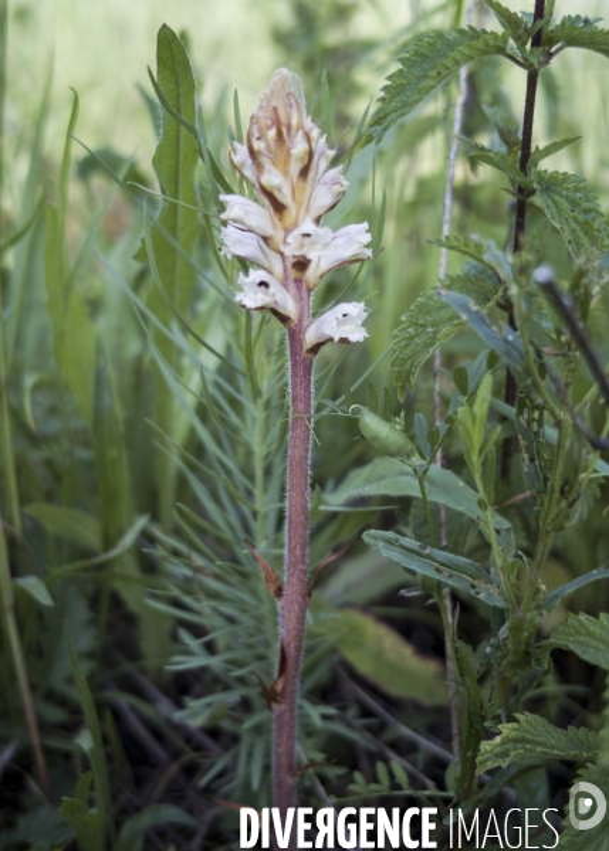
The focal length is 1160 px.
(1) How far from the camera would you say the broomrape flower spike located at (290, 295) is?
Solution: approx. 36.9cm
(2) How far off is the hairy reddish stem located at (294, 558) from whoever took this picture?
Solution: approx. 39.1cm
(3) Camera distance of the narrow lance-shaped leaf located at (179, 230)?
Solution: approx. 47.0cm
(4) How far into the scene is the seed pod, counting from the camera?
Solution: approx. 35.8cm
(5) Please tell me whether the point at (510, 657) or the point at (362, 650) is farther from the camera.
Solution: the point at (362, 650)
(6) depth of the point at (249, 226)
Solution: approx. 36.1cm
(7) Need depth of the point at (278, 210) from the camera.
Solution: approx. 36.6cm
